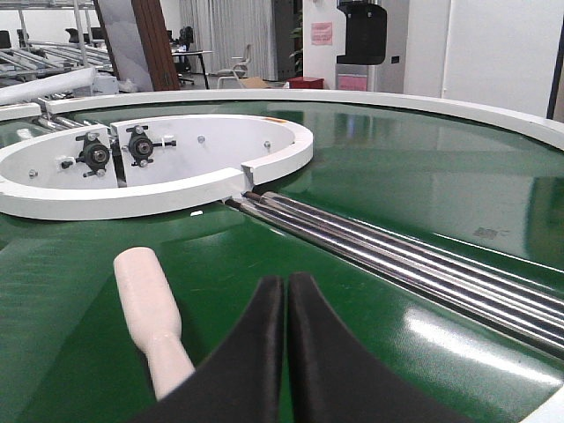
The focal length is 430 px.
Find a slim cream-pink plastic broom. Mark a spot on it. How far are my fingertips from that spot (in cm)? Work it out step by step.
Where the fingertips would meet: pixel (283, 306), depth ≈ 12.0 cm
Slim cream-pink plastic broom: pixel (145, 294), depth ≈ 34.4 cm
Ahead = object depth - fingertip depth = 34.4 - 12.0 = 22.4 cm
Right of the fingertips ≈ -10.9 cm
Down from the fingertips ≈ 4.7 cm
Distance = √(ahead² + right² + down²) = √(22.4² + (-10.9)² + 4.7²) = 25.4 cm
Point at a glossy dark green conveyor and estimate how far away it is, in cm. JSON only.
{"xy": [423, 167], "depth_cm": 81.6}
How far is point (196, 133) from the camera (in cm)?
113.8
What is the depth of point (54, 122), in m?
1.319
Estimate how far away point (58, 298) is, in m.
0.443
